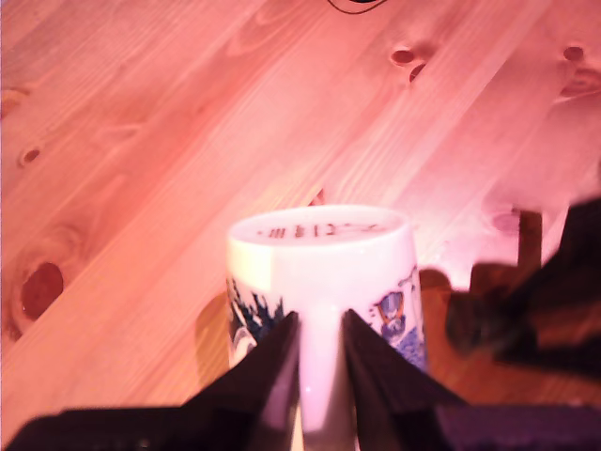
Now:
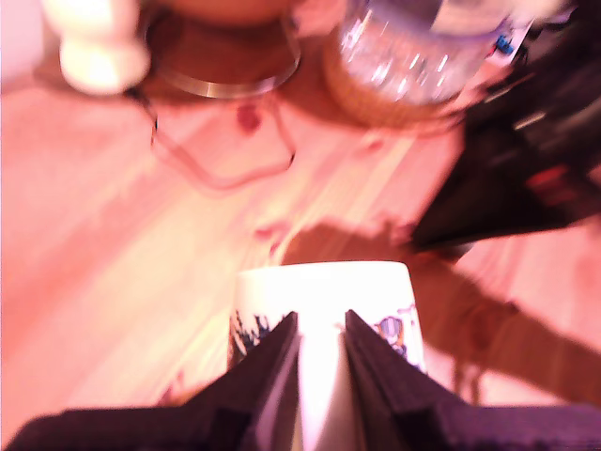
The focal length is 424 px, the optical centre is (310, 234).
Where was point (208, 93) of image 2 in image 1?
out of view
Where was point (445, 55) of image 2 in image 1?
out of view
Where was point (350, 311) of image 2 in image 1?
moved
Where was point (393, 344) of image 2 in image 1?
moved
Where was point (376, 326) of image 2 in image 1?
moved
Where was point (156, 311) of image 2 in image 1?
[296, 133]
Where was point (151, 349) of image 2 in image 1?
[293, 167]
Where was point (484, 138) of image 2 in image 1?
out of view
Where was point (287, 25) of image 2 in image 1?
out of view
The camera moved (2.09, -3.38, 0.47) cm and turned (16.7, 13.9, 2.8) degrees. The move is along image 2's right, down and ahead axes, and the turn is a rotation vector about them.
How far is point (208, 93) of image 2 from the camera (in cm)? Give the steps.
In image 1: out of view, so can't triangulate
Estimated depth ≈ 41.6 cm
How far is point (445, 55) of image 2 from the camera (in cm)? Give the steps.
In image 1: out of view, so can't triangulate
Estimated depth ≈ 40.5 cm
